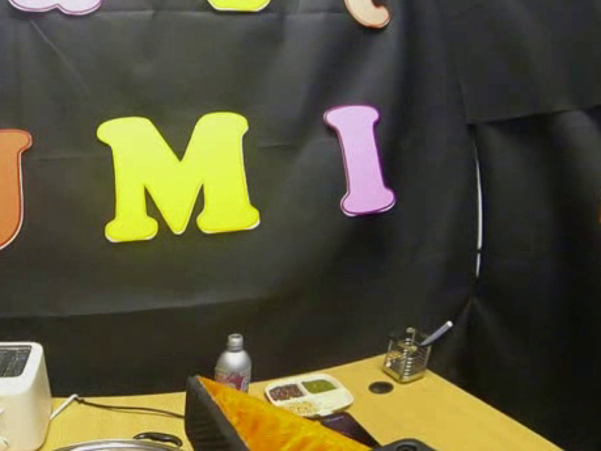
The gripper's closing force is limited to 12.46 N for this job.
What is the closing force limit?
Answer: 12.46 N
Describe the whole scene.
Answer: A light wooden table stands in front of a black cloth backdrop decorated with large colourful letters. On the table are a white appliance at the left, a silvery bottle, a white divided dish with food in it and a wire holder. Something with a bright orange surface and dark edges is in the foreground.
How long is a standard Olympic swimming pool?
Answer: 50 metres
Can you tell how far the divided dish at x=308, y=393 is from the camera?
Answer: approximately 74.4 centimeters
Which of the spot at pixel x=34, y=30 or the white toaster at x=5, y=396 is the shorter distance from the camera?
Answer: the white toaster at x=5, y=396
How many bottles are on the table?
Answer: Just one
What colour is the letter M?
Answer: The letter M is yellow.
